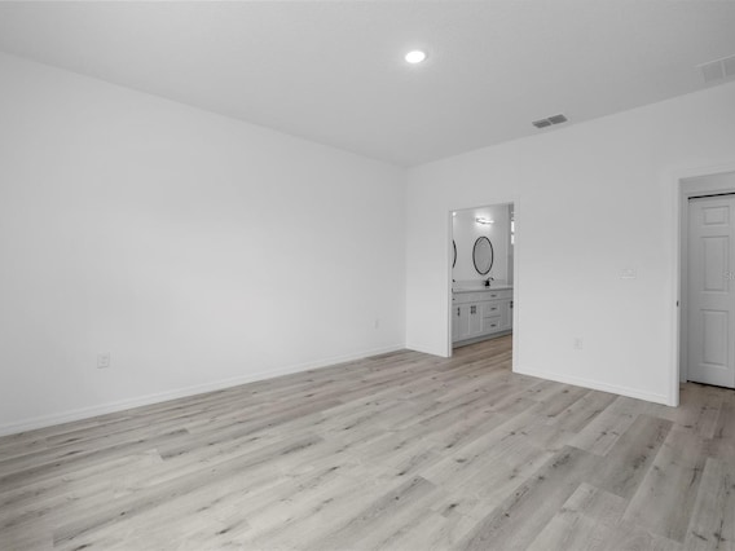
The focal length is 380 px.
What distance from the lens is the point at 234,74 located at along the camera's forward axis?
3.02 meters

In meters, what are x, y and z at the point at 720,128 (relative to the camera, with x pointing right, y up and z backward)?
(2.98, 1.24, -3.30)

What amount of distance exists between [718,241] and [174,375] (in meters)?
5.75

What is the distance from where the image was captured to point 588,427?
304 cm

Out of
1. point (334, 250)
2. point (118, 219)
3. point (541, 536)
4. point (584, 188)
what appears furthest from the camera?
point (334, 250)

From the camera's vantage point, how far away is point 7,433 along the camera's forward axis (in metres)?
2.70

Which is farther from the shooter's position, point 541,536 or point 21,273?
point 21,273

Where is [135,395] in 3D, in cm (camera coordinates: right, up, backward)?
(-207, -106, -330)

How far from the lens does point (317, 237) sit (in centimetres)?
471

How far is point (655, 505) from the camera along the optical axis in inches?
80.4

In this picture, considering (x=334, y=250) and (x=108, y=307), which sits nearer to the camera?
(x=108, y=307)

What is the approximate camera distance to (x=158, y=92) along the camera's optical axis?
331cm

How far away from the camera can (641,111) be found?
3694 millimetres

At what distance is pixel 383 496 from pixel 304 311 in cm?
276

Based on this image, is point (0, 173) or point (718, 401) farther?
point (718, 401)

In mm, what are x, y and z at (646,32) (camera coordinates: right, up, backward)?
(1824, 1592, -2543)

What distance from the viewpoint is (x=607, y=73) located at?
3.05 meters

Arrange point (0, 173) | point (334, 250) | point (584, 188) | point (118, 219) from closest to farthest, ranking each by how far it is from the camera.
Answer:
point (0, 173), point (118, 219), point (584, 188), point (334, 250)

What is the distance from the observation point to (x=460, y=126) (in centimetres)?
415

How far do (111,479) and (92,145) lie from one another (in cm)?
256

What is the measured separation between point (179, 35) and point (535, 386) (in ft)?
14.5

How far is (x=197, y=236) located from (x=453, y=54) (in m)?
2.73

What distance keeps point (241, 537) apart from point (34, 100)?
3385mm
